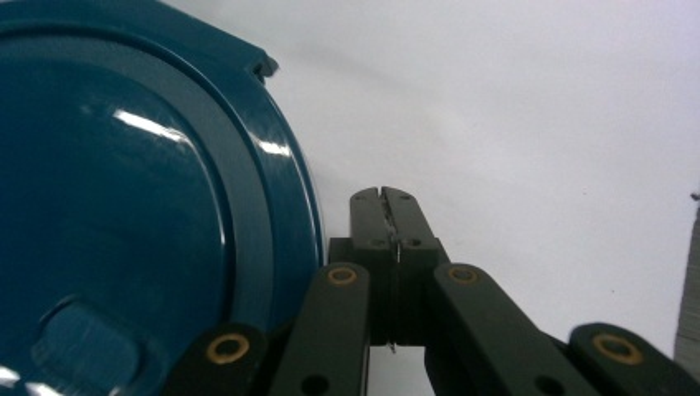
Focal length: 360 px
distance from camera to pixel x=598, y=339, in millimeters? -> Around 56 mm
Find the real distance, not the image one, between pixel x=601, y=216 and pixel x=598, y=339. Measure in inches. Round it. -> Around 5 in
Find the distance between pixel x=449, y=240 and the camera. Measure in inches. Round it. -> Around 6 in
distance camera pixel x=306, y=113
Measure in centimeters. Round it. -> Around 17 cm
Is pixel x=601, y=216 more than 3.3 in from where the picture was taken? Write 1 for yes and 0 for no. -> 1
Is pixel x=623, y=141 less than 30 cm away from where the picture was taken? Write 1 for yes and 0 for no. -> 1
